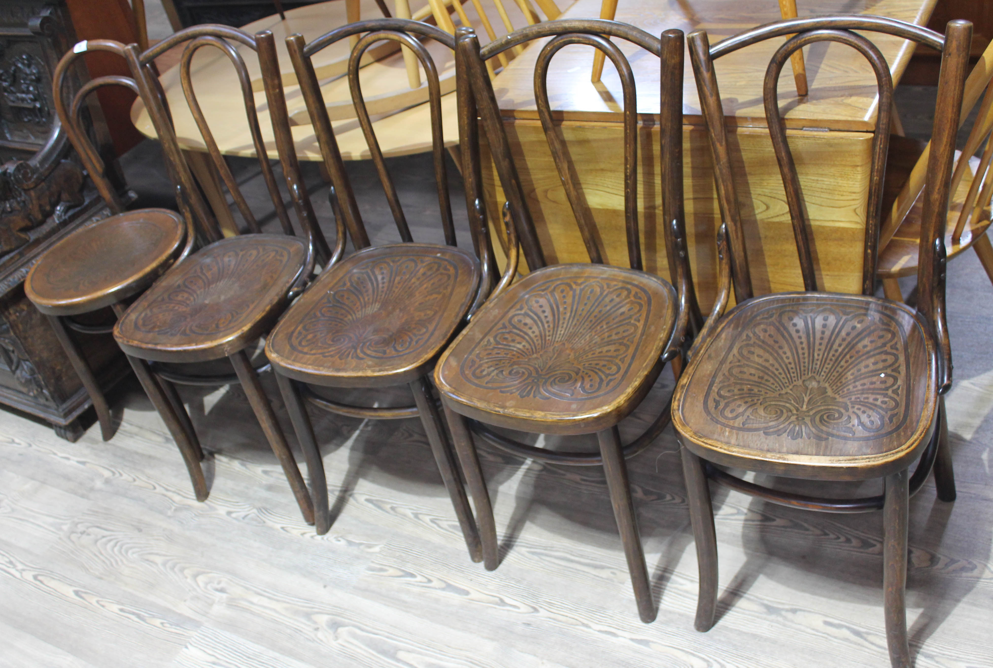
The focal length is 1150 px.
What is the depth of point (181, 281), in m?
2.380
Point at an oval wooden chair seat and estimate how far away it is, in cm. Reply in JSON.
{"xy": [811, 388], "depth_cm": 176.8}
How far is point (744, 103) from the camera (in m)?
1.995
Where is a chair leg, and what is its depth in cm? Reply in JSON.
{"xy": [626, 519], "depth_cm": 194.0}
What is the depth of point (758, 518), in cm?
219.3
